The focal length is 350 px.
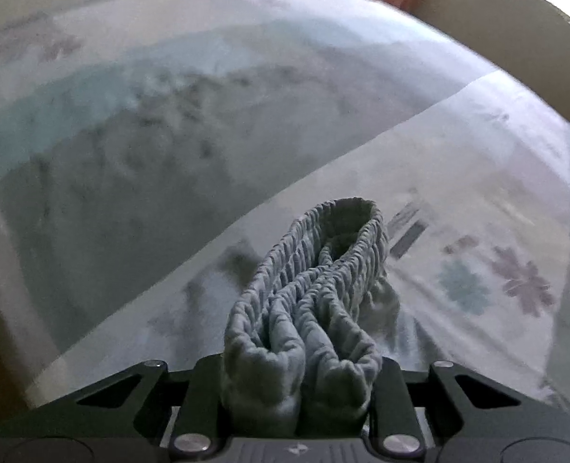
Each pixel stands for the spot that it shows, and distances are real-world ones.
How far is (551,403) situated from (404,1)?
2.65 metres

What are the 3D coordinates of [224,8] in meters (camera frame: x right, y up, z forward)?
(-0.156, 0.565, 0.753)

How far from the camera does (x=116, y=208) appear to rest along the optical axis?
1.021 feet

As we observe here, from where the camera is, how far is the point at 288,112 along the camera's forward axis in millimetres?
467

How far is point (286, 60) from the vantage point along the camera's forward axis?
0.59 meters

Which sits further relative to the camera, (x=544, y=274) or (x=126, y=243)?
(x=544, y=274)

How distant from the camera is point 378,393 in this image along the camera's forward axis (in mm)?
76

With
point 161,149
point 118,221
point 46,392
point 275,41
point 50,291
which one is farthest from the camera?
point 275,41

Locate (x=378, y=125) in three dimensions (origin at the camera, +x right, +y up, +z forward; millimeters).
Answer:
(139, 161, 502)

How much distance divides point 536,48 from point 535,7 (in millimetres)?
312

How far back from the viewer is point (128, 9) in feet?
2.22

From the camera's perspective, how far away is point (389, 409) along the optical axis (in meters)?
0.07

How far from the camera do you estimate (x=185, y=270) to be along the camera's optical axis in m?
0.29

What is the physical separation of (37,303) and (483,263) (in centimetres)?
46.3

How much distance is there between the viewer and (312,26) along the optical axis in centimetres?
76.7

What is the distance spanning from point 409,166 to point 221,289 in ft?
1.03

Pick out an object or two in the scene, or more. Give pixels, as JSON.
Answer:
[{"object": "bunched elastic waistband", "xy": [320, 274]}]

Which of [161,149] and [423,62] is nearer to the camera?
[161,149]
